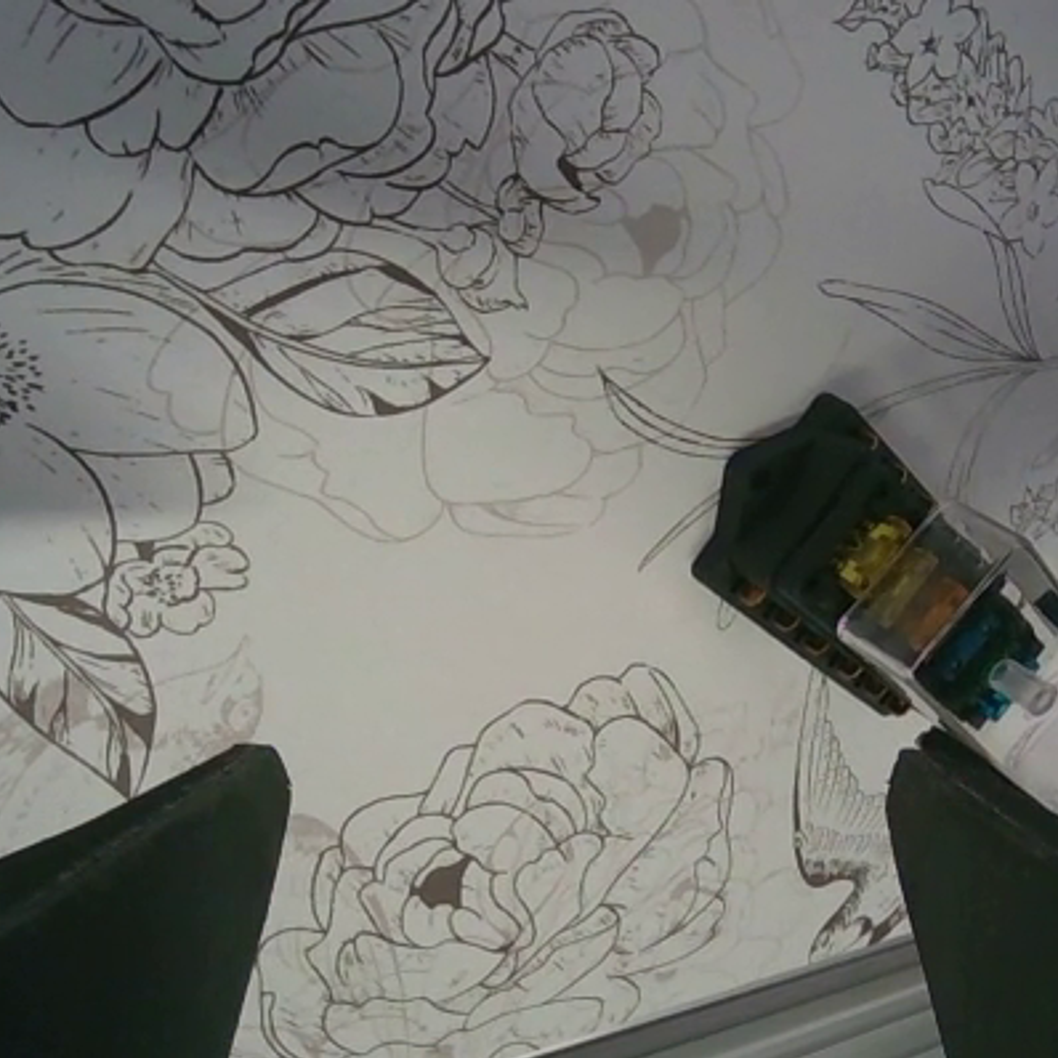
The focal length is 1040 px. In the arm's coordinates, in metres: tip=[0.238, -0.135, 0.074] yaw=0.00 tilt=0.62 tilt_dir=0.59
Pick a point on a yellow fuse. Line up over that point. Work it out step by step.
Yellow fuse: pixel (881, 538)
Where the gripper would land: (379, 569)
Gap right in the picture ~ 0.110 m
Gap up in the picture ~ -0.011 m, ignoring height (the point only appears above the landing spot because of the viewpoint)
Picture right, in the arm's axes = (cos(yaw), sin(yaw)) = (cos(0.00), sin(0.00)) = (1.000, 0.000)
Picture up, in the arm's axes = (-sin(yaw), cos(yaw)) = (0.000, 1.000)
Move = gap right * picture right + gap up * picture up = 0.110 * (1.000, 0.000) + (-0.011) * (0.000, 1.000) = (0.110, -0.011) m
Target = tip + move = (0.238, -0.135) + (0.110, -0.011) = (0.348, -0.146) m
Length of the move = sqrt(0.110**2 + (-0.011)**2) = 0.111 m
Lined up to begin with (within 0.02 m)? 0.111 >= 0.02, so no
